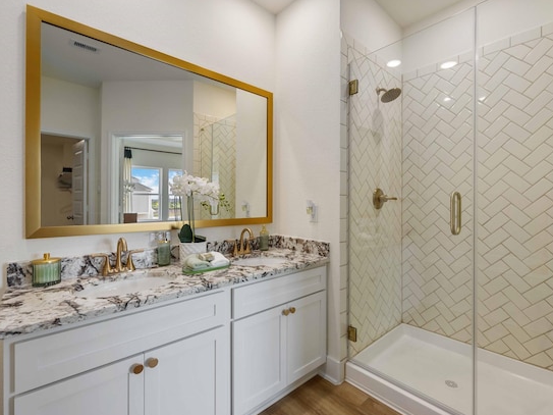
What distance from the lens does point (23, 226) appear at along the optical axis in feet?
4.30

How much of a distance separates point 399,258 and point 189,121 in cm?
200

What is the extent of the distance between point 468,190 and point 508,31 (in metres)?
1.17

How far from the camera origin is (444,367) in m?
1.85

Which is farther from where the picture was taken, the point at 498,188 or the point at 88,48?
the point at 498,188

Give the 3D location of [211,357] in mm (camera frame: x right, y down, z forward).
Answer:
(-310, 723, 1298)

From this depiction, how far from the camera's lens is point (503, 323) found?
1.84 metres

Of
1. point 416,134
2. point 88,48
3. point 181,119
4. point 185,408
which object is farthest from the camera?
point 416,134

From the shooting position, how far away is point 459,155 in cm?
193

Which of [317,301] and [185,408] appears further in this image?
[317,301]

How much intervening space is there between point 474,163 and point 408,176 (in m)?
0.60

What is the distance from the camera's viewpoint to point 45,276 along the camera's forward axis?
1.26 meters

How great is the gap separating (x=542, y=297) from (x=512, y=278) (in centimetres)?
18

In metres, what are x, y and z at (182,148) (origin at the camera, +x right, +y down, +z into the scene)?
(-0.61, -0.39, 1.78)

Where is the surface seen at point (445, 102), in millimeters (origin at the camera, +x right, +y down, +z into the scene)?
(1287, -796, 1942)

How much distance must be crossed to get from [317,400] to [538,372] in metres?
1.50

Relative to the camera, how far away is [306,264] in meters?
1.68

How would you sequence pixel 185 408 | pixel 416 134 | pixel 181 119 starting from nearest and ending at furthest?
pixel 185 408, pixel 181 119, pixel 416 134

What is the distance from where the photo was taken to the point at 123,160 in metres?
1.58

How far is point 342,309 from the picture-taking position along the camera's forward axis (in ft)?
6.02

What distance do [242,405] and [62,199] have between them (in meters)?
1.41

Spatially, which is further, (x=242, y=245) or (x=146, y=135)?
(x=242, y=245)

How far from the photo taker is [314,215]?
6.43 feet
